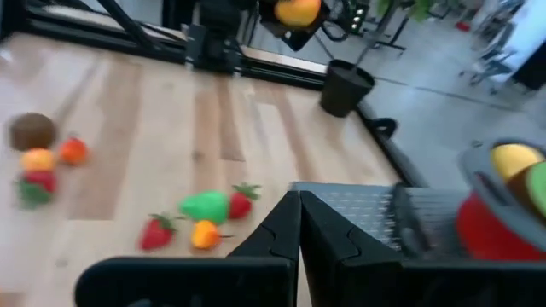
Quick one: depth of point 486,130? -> approx. 11 ft
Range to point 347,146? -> approx. 2 ft
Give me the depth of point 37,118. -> approx. 1 ft
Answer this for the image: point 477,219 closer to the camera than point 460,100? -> yes
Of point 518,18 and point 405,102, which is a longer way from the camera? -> point 518,18
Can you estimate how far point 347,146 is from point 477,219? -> approx. 1 ft
